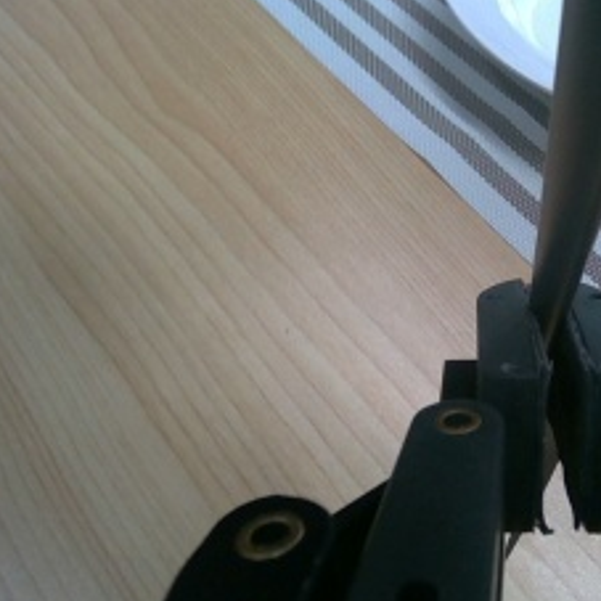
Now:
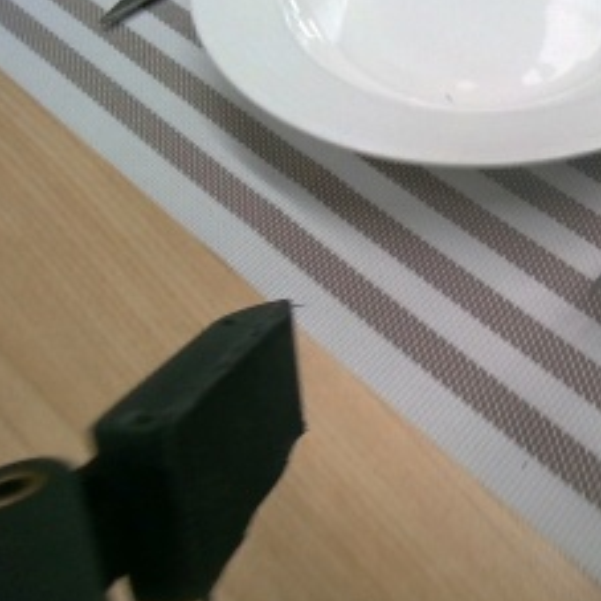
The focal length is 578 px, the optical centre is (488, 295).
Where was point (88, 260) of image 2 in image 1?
[321, 142]
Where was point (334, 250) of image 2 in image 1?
[511, 174]
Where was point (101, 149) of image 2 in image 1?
[330, 67]
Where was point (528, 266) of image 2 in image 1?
out of view
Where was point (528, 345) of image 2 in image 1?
out of view
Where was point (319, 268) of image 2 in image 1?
[499, 183]
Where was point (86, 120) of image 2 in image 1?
[317, 44]
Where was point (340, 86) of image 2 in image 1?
[539, 57]
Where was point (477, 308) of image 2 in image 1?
out of view
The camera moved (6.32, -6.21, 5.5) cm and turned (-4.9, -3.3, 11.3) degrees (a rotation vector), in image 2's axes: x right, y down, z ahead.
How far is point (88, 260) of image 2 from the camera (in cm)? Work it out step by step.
Same point in image 1: (321, 142)
Lens distortion: small
Without the rotation = (321, 142) rotated by (4.9, 3.3, -11.3) degrees = (321, 124)
Parallax in x = 321 − 88 = 233 px
Pixels from centre = 321 − 488 = -167 px
Depth = (focal length × move right − pixels from centre × move ahead) ÷ parallax = (578 × 6.32 − (-167) × 5.5) ÷ 233 = (3652.96 − (-918.5)) ÷ 233 = 4571.46 ÷ 233 = 19.6 cm
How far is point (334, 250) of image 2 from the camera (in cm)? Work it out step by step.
Same point in image 1: (511, 174)
Lens distortion: small
Without the rotation = (511, 174) rotated by (4.9, 3.3, -11.3) degrees = (515, 116)
Parallax in x = 515 − 334 = 181 px
Pixels from centre = 515 − 488 = 27 px
Depth = (focal length × move right − pixels from centre × move ahead) ÷ parallax = (578 × 6.32 − 27 × 5.5) ÷ 181 = (3652.96 − 148.5) ÷ 181 = 3504.46 ÷ 181 = 19.4 cm
